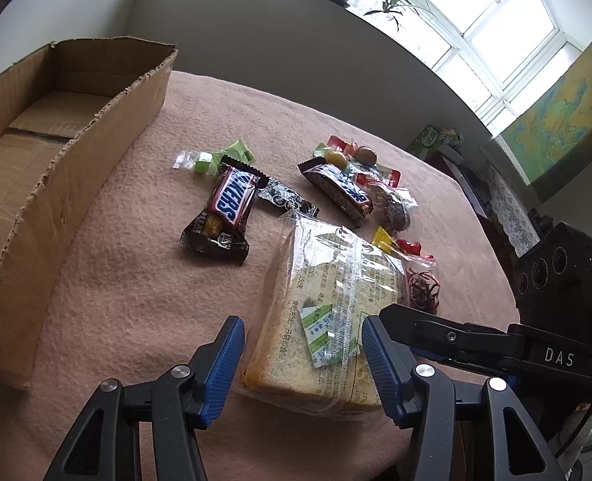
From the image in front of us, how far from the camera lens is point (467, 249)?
0.351 m

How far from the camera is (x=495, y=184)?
1.037 m

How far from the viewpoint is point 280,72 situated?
65.3 centimetres

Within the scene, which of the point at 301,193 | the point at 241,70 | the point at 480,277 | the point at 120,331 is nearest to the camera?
the point at 120,331

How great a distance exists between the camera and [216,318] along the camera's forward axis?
12.9 centimetres

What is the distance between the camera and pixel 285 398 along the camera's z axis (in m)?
0.100

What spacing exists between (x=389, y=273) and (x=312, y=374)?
87 millimetres

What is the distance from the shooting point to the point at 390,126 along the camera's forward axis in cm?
88.5

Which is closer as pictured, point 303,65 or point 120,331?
point 120,331

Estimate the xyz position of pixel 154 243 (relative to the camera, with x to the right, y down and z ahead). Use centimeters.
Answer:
(-8.2, 0.1, 13.4)

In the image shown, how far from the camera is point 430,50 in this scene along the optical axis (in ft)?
3.977

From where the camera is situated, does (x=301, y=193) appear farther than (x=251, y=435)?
Yes

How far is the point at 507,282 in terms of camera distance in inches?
14.88

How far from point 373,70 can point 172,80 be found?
688mm

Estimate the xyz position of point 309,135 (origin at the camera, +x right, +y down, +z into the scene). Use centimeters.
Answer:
(1.6, -12.8, 29.4)

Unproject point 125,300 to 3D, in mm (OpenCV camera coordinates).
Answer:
(-88, 30, 109)

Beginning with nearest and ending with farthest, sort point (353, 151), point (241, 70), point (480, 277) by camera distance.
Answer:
1. point (353, 151)
2. point (480, 277)
3. point (241, 70)

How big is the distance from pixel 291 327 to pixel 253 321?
33mm

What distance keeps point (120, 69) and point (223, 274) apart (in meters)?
0.224

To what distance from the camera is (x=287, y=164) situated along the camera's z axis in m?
0.239

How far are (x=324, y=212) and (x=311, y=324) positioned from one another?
126mm

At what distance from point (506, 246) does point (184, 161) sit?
4.490 feet
